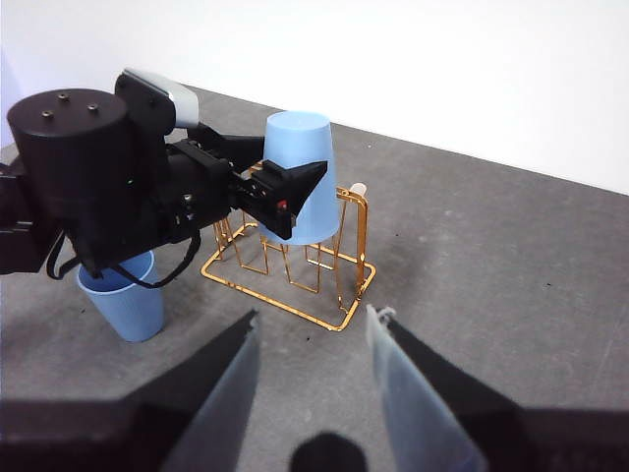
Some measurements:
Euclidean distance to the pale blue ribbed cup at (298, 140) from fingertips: 0.237 meters
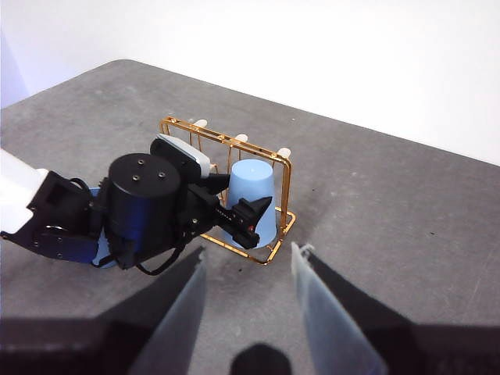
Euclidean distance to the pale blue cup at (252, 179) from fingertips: 0.262 meters
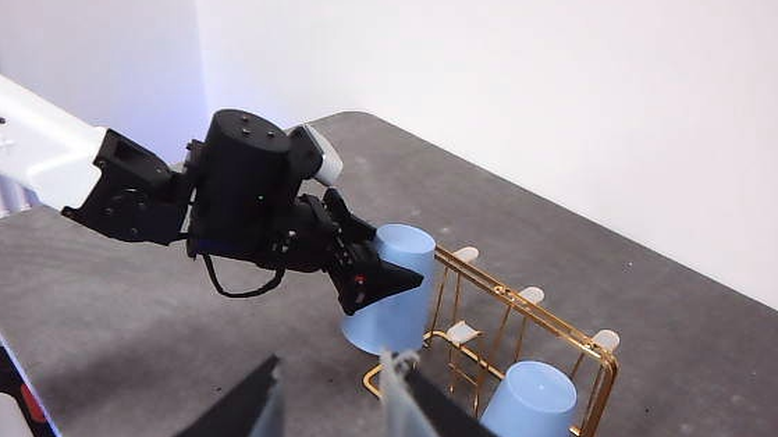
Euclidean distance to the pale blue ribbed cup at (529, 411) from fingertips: 0.397 meters
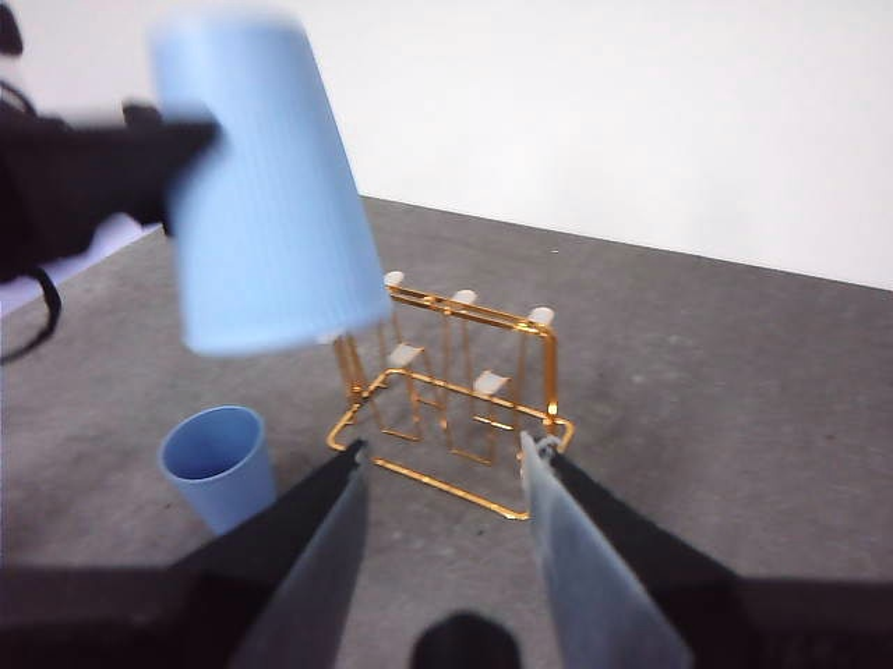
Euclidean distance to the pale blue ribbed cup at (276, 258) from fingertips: 0.163 meters
